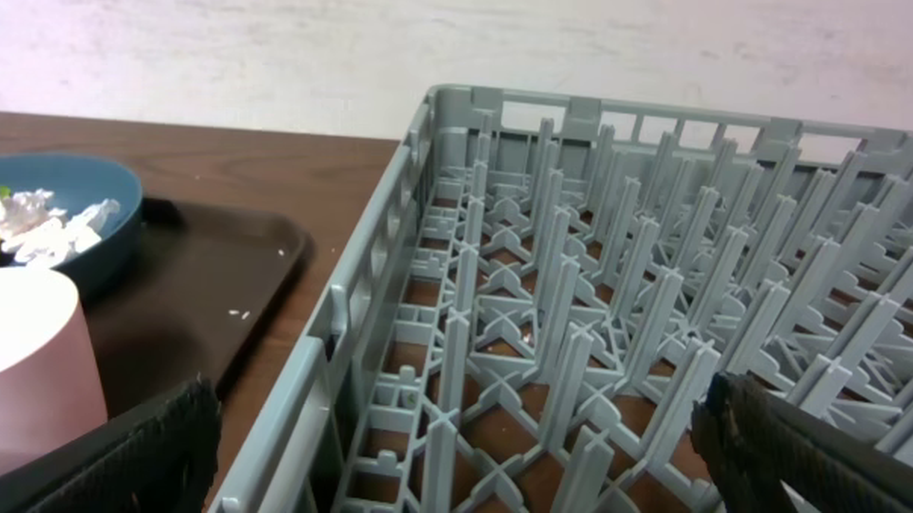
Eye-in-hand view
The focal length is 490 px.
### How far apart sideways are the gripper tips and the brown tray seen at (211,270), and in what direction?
18.3 centimeters left, more or less.

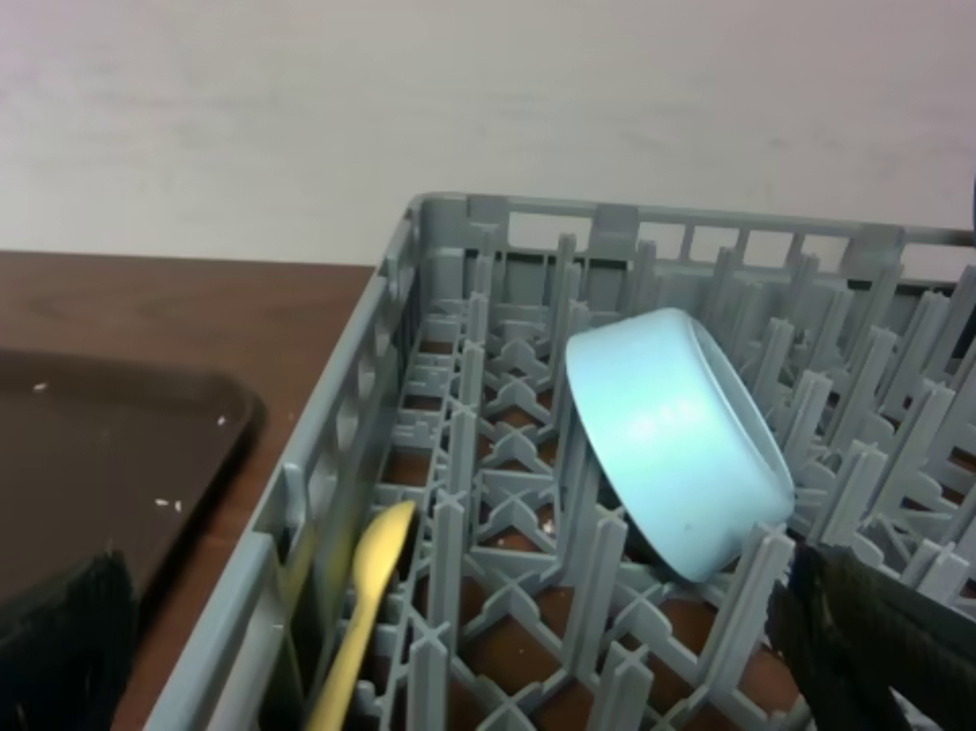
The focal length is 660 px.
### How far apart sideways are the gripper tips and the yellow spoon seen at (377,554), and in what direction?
3.0 centimeters left, more or less.

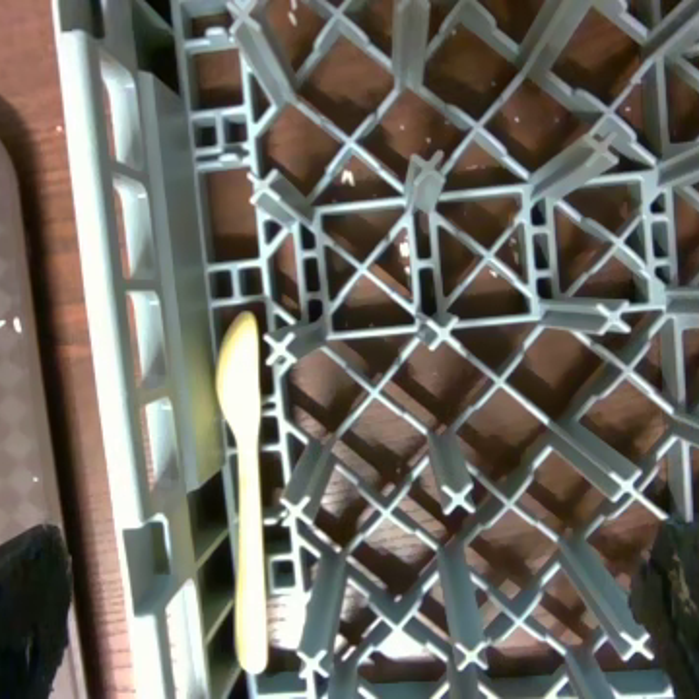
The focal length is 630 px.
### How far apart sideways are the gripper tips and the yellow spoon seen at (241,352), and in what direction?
4.4 centimeters left, more or less.

